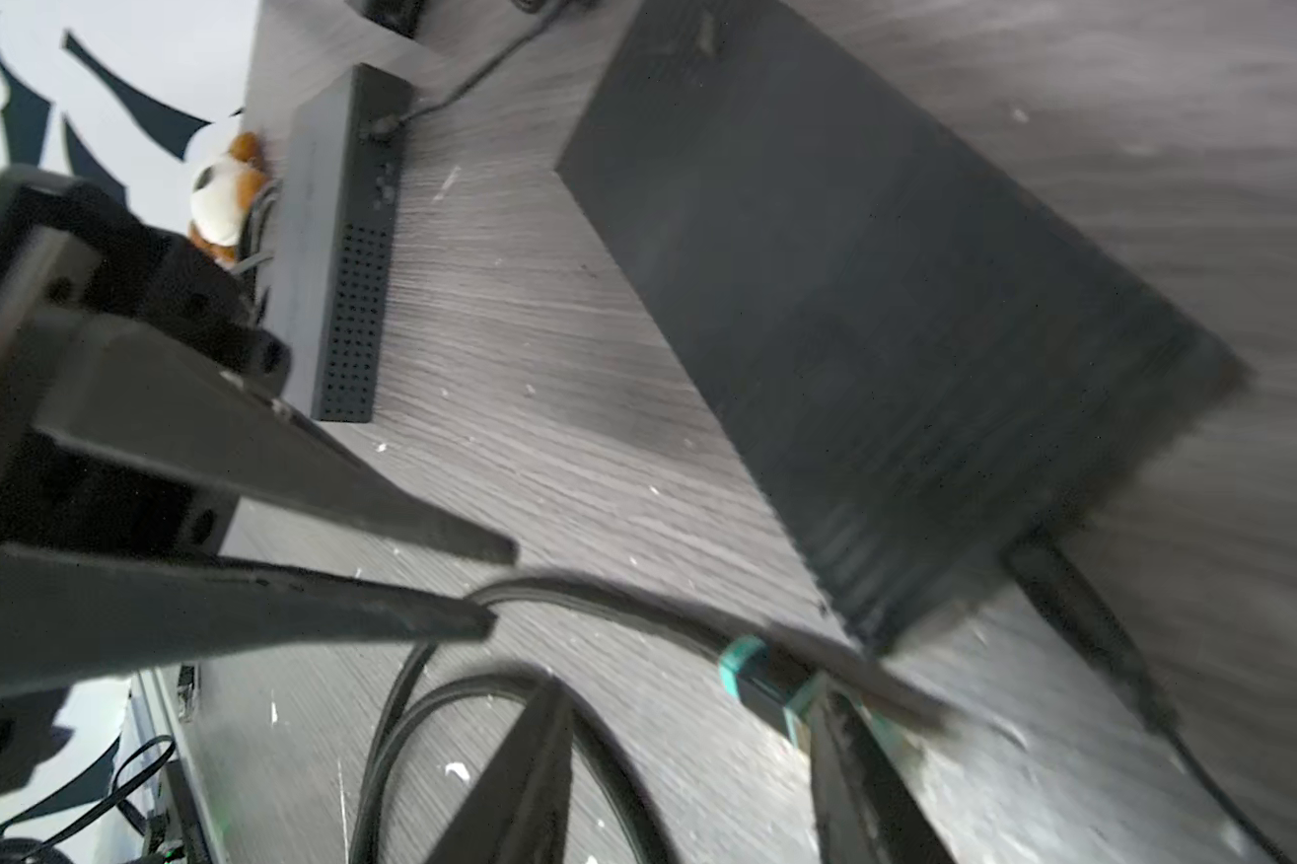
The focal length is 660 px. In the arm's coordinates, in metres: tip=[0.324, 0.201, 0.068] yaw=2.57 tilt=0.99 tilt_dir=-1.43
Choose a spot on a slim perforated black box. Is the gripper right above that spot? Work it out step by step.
Slim perforated black box: at (938, 369)
Spot straight below the gripper: (877, 658)
Error right in the image: about 0.029 m
Error up in the image: about 0.047 m
Image right, in the arm's axes = (cos(yaw), sin(yaw)) = (cos(2.57), sin(2.57)) = (-0.841, 0.541)
Image up, in the arm's axes = (-sin(yaw), cos(yaw)) = (-0.541, -0.841)
Move = error right * image right + error up * image up = 0.029 * (-0.841, 0.541) + 0.047 * (-0.541, -0.841) = (-0.050, -0.024) m
Goal = tip + move = (0.324, 0.201) + (-0.050, -0.024) = (0.274, 0.177) m
Length of the move = sqrt((-0.050)^2 + (-0.024)^2) = 0.055 m
Lined up (within 0.02 m)? 0.055 >= 0.02, so no
